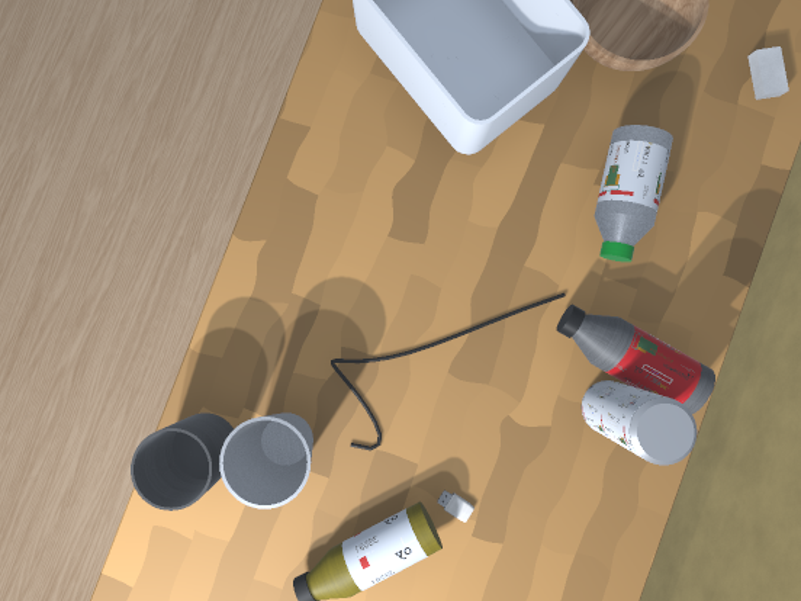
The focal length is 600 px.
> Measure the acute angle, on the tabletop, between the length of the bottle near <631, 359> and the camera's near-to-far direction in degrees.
58 deg
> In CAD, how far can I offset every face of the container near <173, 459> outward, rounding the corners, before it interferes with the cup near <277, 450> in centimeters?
0.9 cm
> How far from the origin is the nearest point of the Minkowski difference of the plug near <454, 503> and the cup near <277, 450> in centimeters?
13.4 cm
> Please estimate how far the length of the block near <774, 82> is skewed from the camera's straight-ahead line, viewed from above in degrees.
7 deg
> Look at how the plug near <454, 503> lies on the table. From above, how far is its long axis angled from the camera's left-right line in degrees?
33 deg
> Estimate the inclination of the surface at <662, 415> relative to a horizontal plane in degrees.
0 deg
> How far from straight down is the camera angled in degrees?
2 deg
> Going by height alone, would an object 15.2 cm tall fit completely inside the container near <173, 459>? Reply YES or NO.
NO
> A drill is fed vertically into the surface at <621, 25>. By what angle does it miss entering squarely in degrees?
0 deg
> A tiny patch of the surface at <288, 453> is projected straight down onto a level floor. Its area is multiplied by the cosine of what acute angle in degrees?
0 deg
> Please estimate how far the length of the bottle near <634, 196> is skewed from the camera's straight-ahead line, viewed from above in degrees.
15 deg
